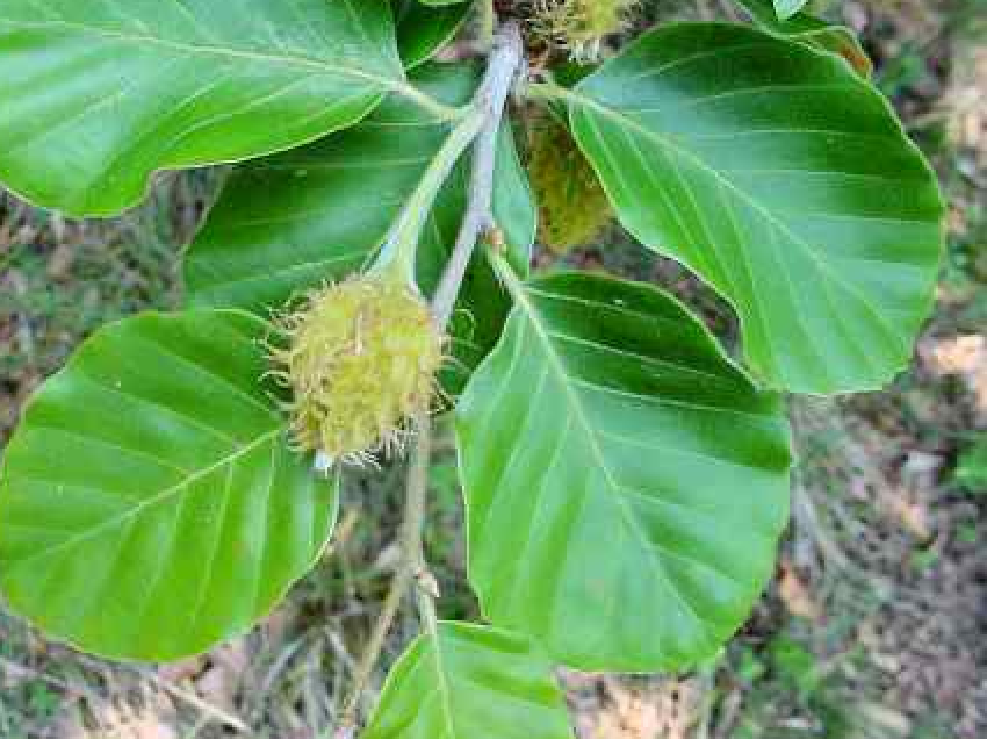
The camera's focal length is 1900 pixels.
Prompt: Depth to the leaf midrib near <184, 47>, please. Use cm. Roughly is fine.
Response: 25cm

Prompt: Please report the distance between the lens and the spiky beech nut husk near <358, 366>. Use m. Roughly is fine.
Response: 0.23m

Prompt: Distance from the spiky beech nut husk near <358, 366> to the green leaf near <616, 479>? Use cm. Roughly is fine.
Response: 5cm

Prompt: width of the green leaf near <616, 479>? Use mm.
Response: 45mm

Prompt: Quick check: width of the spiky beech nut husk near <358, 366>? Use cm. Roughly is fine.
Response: 2cm

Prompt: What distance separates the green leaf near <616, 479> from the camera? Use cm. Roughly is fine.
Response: 26cm

